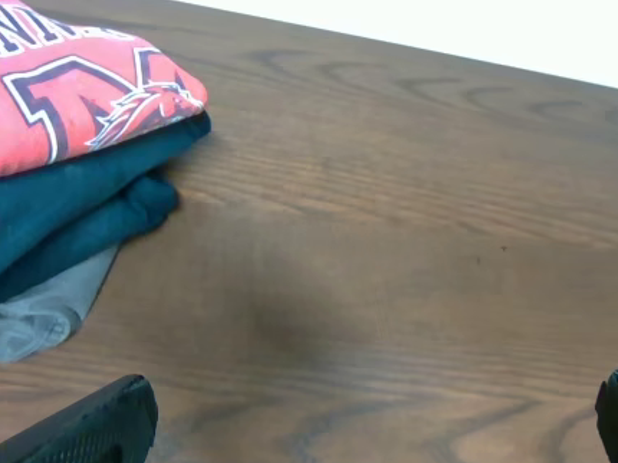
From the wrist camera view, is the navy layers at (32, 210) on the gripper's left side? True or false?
True.
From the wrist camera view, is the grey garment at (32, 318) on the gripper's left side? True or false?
True.
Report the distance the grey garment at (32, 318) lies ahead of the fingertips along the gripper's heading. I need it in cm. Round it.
About 19 centimeters.
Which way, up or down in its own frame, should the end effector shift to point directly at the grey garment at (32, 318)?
Down.
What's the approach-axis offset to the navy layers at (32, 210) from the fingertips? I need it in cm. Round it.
About 19 centimeters.
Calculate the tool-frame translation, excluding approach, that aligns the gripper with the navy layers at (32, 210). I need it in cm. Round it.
Left: 21 centimeters / down: 4 centimeters.
